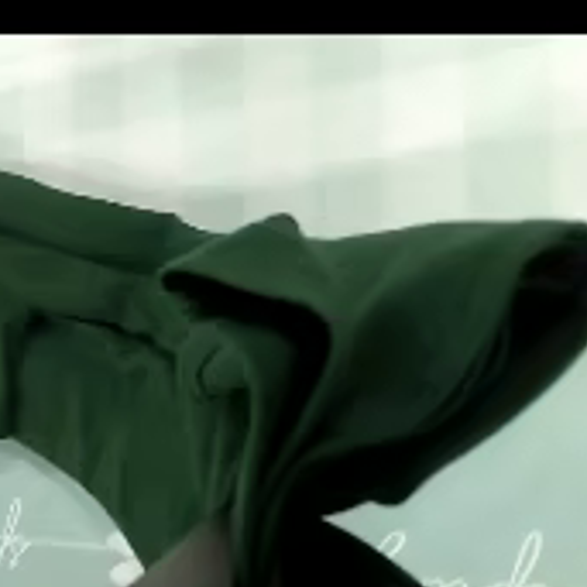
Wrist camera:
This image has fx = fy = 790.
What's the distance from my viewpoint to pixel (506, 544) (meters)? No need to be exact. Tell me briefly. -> Pixel (506, 544) sits 0.37 meters from the camera.
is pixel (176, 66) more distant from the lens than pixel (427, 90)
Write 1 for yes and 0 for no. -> 1
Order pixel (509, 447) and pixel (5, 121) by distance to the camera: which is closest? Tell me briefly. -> Between pixel (509, 447) and pixel (5, 121), the one more in the foreground is pixel (509, 447).
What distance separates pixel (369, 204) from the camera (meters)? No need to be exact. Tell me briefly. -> The estimated depth of pixel (369, 204) from the camera is 0.41 meters.
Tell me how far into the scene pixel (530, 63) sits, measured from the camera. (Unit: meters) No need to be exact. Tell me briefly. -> Seen from the camera, pixel (530, 63) lies at a depth of 0.38 meters.
